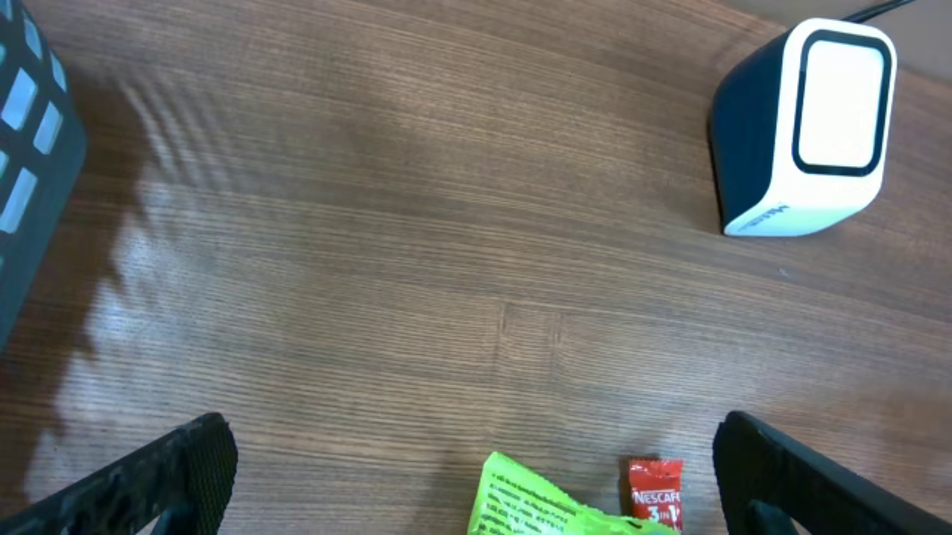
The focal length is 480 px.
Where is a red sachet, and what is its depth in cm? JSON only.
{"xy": [652, 474], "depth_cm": 28.9}
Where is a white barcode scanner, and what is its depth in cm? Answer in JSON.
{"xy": [801, 110], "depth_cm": 29.0}
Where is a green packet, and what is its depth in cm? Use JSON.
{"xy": [524, 506], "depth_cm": 24.6}
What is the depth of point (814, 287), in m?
0.360
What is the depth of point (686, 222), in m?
0.343
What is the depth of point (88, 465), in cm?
22.7
